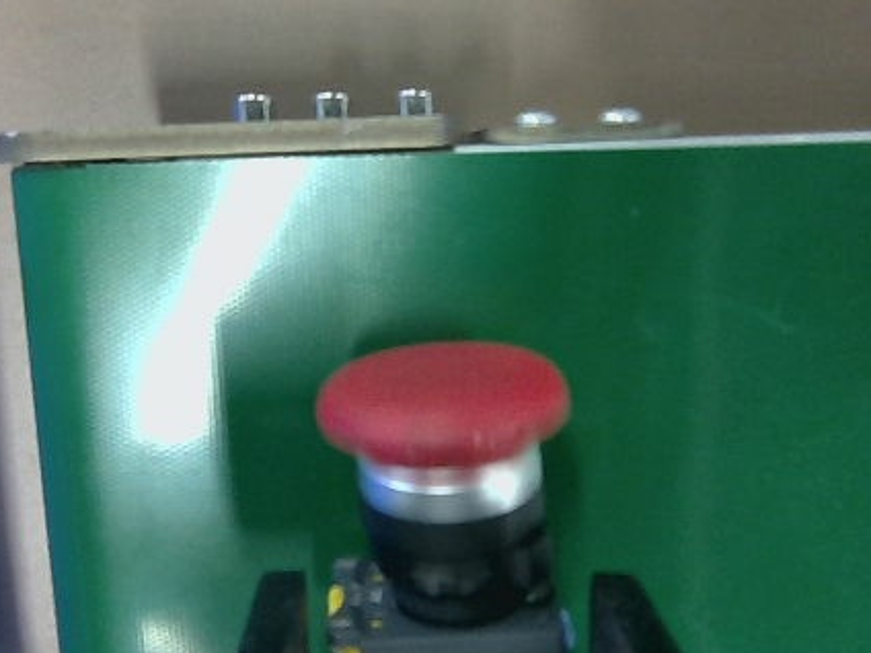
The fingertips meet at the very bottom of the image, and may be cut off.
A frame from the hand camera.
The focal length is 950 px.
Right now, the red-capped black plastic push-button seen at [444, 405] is 5 cm from the gripper tips.
